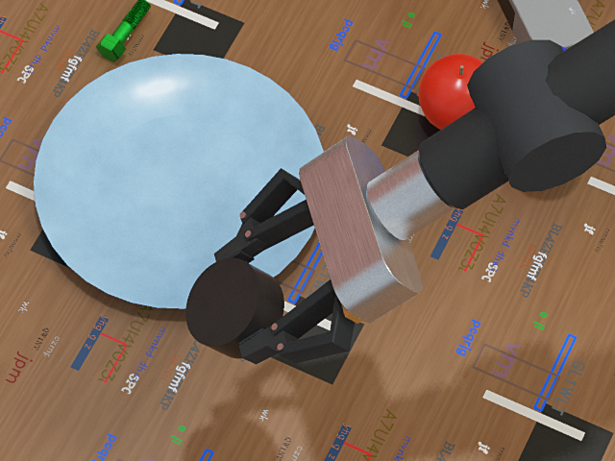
Depth reading at the surface at (479, 211)? 1.67 m
Depth reading at the cylinder at pixel (232, 304)? 1.41 m
Depth reading at the bolt at pixel (122, 32)? 1.72 m
Depth reading at the plate at pixel (166, 172)? 1.68 m
